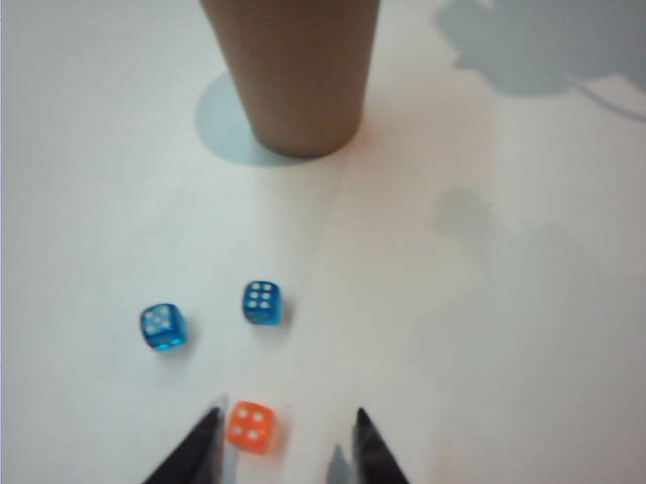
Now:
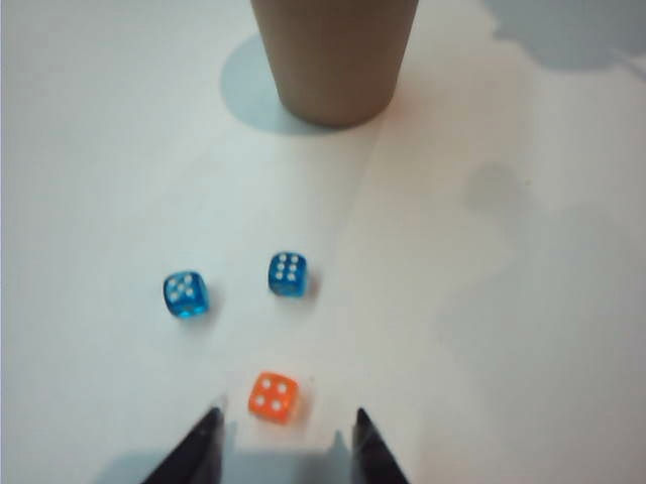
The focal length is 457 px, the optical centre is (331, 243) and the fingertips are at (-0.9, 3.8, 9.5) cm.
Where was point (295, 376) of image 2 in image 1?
[271, 404]
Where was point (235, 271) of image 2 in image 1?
[210, 301]
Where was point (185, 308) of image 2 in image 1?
[162, 340]
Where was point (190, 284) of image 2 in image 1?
[166, 316]
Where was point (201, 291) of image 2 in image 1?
[177, 323]
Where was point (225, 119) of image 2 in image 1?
[199, 152]
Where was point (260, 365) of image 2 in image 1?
[237, 394]
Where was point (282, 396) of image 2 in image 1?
[258, 425]
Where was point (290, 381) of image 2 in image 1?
[266, 410]
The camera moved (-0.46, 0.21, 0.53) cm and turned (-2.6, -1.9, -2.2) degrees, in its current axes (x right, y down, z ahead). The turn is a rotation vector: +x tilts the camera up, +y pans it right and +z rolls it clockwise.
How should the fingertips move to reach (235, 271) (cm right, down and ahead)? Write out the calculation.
In image 1: (210, 301)
Lens distortion: small
With the camera's turn undone = (210, 301) rotated by (2.6, 1.9, 2.2) degrees = (225, 275)
Disparity in x = 225 - 235 = -10 px
Pixels from centre = 225 - 331 = -106 px
Depth = (focal length * move right - pixels from centre * move ahead) / disparity = (457 * (-0.46) - (-106) * 0.53) / (-10) = (-210.22 - (-56.18)) / (-10) = -154.04 / (-10) = 15.4 cm
Right of the camera = (x - centre x) * depth / focal length = (235 - 331) * 15.4 / 457 = -3.2 cm
Down from the camera = (y - centre y) * depth / focal length = (271 - 243) * 15.4 / 457 = 0.9 cm
From the fingertips = (right, down, depth) - fingertips = (-3.2, 0.9, 15.4) - (-0.9, 3.8, 9.5) = (-2.3, -2.9, 5.9) cm
Is that point where the fingertips would close? no
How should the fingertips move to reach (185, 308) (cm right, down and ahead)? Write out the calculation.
In image 1: (162, 340)
Lens distortion: small
With the camera's turn undone = (162, 340) rotated by (2.6, 1.9, 2.2) degrees = (177, 311)
Disparity in x = 177 - 185 = -8 px, too small to triangulate
Depth by eye ≈ 14.8 cm
Right of the camera = (x - centre x) * depth / focal length = (185 - 331) * 14.8 / 457 = -4.7 cm
Down from the camera = (y - centre y) * depth / focal length = (308 - 243) * 14.8 / 457 = 2.1 cm
From the fingertips = (right, down, depth) - fingertips = (-4.7, 2.1, 14.8) - (-0.9, 3.8, 9.5) = (-3.8, -1.7, 5.3) cm
Is that point where the fingertips would close? no
